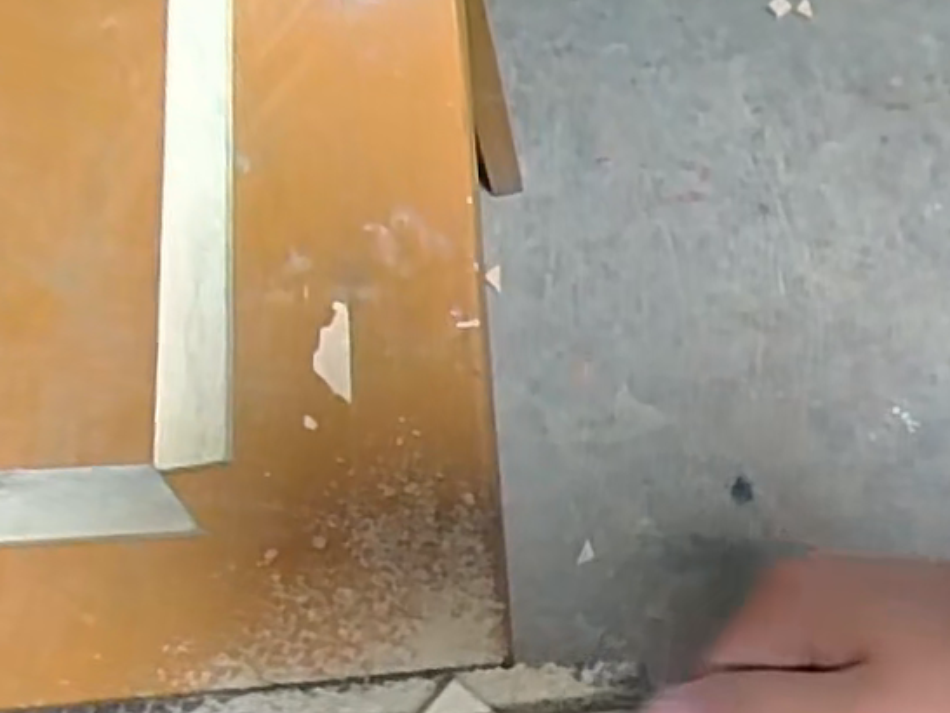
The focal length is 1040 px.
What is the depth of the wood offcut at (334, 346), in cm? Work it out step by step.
Edges: (337, 300), (339, 399)
Real span: about 3.8 cm
Apparent span = sqrt((339 - 337)^2 + (399 - 300)^2) = 99 px
Depth = focal length * real span / apparent span = 1040 * 3.8 / 99 = 39.9 cm
